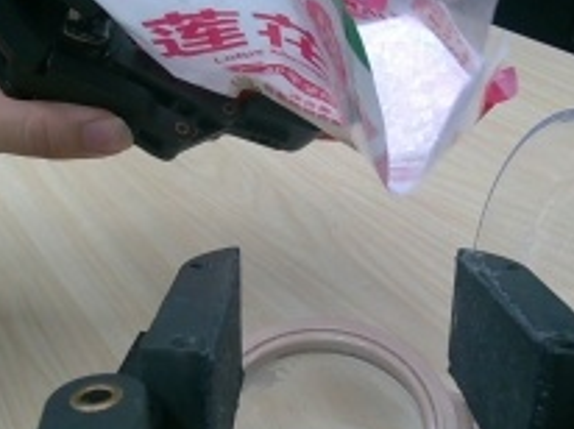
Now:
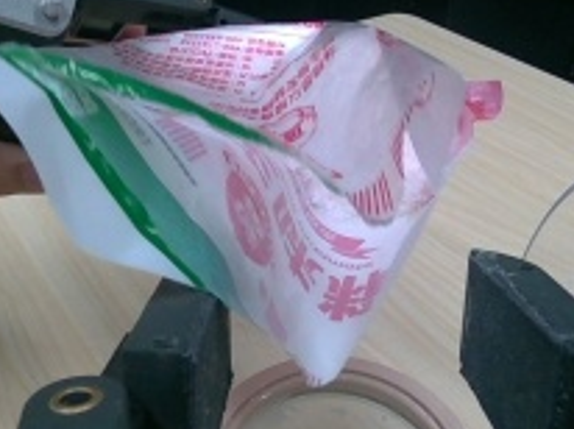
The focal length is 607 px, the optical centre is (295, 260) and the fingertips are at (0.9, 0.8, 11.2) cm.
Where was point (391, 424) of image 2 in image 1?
[375, 379]
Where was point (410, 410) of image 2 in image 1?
[392, 365]
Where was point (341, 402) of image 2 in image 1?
[329, 361]
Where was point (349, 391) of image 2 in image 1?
[335, 350]
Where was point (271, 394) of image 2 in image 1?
[260, 354]
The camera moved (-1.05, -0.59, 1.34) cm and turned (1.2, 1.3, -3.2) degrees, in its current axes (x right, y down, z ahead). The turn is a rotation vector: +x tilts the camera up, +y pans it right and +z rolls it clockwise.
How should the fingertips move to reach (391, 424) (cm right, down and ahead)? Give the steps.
Match in image 1: (375, 379)
Lens distortion: small
Without the rotation = (375, 379) rotated by (-1.2, -1.3, 3.2) degrees = (354, 396)
Shift in x = 354 - 391 = -37 px
Pixels from centre = 354 - 295 = 59 px
Depth = (focal length * move right - pixels from centre * move ahead) / shift = (607 * (-1.05) - 59 * 1.34) / (-37) = (-637.35 - 79.06) / (-37) = -716.41 / (-37) = 19.4 cm
Right of the camera = (x - centre x) * depth / focal length = (391 - 295) * 19.4 / 607 = 3.1 cm
Down from the camera = (y - centre y) * depth / focal length = (424 - 260) * 19.4 / 607 = 5.2 cm
From the fingertips = (right, down, depth) - fingertips = (3.1, 5.2, 19.4) - (0.9, 0.8, 11.2) = (2.2, 4.4, 8.2) cm
Between the fingers? no
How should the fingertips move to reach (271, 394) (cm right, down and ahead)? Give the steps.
Match in image 1: (260, 354)
Lens distortion: small
Without the rotation = (260, 354) rotated by (-1.2, -1.3, 3.2) degrees = (240, 365)
Shift in x = 240 - 271 = -31 px
Pixels from centre = 240 - 295 = -55 px
Depth = (focal length * move right - pixels from centre * move ahead) / shift = (607 * (-1.05) - (-55) * 1.34) / (-31) = (-637.35 - (-73.7)) / (-31) = -563.65 / (-31) = 18.2 cm
Right of the camera = (x - centre x) * depth / focal length = (271 - 295) * 18.2 / 607 = -0.7 cm
Down from the camera = (y - centre y) * depth / focal length = (394 - 260) * 18.2 / 607 = 4.0 cm
From the fingertips = (right, down, depth) - fingertips = (-0.7, 4.0, 18.2) - (0.9, 0.8, 11.2) = (-1.6, 3.2, 7.0) cm
Between the fingers? no
